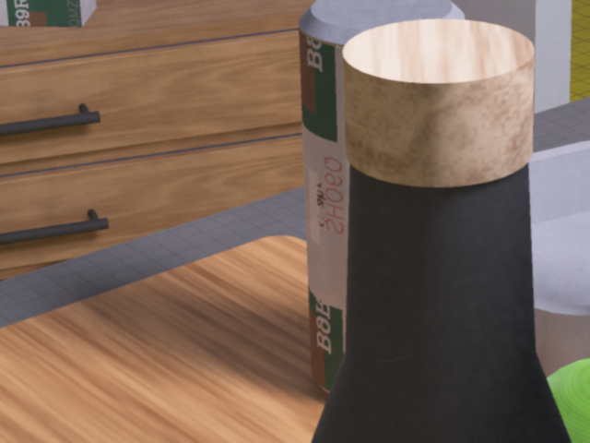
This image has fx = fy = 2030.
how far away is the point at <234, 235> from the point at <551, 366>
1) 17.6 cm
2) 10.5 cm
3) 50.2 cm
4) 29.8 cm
1
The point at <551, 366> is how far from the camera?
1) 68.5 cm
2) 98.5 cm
1
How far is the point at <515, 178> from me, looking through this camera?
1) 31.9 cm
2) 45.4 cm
1
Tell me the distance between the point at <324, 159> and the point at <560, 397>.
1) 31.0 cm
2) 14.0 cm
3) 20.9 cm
2
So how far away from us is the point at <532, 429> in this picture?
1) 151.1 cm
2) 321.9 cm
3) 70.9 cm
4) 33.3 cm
4
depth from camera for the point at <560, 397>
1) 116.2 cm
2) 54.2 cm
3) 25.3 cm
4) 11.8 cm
2
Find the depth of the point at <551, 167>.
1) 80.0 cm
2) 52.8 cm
1
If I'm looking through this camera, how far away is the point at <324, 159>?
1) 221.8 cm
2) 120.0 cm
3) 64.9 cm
3
